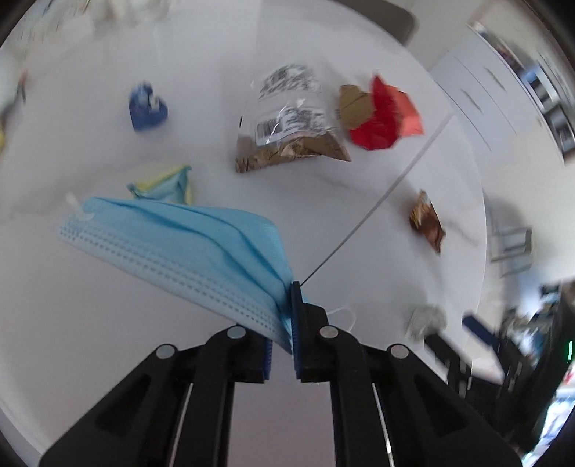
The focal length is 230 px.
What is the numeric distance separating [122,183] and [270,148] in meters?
0.131

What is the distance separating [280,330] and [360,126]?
0.189 meters

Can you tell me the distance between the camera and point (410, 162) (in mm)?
231

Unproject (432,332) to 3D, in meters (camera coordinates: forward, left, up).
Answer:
(0.160, -0.133, -0.089)

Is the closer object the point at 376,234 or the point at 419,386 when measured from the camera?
the point at 419,386

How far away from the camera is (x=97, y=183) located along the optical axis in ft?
0.483

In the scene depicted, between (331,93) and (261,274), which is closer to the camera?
(261,274)

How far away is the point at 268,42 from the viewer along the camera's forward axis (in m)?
0.237

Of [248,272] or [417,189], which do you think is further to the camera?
[417,189]

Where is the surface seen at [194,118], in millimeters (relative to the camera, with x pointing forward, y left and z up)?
(182, 87, 111)

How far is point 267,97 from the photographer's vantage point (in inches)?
5.82

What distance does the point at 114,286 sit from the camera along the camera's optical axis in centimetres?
13.4

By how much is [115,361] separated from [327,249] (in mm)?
201

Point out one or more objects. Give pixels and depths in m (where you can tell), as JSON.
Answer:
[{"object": "yellow-blue scrap", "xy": [167, 184], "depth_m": 0.145}, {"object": "blue face mask", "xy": [182, 243]}]

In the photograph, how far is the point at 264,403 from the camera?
140mm

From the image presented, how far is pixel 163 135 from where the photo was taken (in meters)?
0.172

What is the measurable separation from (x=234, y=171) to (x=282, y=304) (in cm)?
11.9

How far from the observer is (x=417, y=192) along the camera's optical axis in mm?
221
